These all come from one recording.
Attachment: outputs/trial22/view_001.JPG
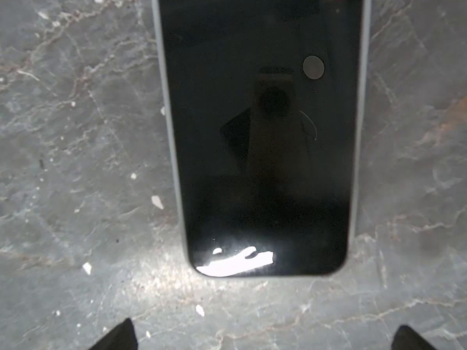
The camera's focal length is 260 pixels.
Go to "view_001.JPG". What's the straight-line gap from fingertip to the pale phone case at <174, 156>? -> About 2.9 inches.
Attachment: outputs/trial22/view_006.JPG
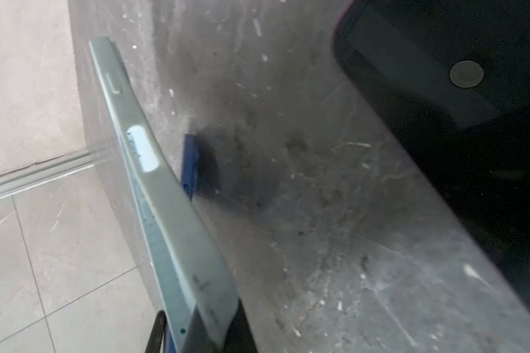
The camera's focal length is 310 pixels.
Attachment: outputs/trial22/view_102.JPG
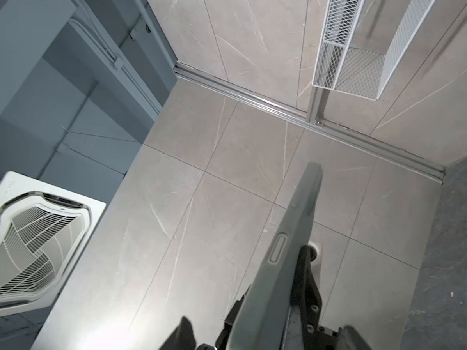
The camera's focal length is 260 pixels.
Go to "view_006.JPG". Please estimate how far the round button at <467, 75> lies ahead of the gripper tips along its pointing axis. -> Close to 0.4 inches.
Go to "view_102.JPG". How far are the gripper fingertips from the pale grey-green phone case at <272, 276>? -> 1.1 inches from the fingertips.
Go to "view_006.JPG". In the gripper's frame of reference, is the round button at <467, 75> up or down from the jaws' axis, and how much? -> Shift 2.6 inches up to line up.
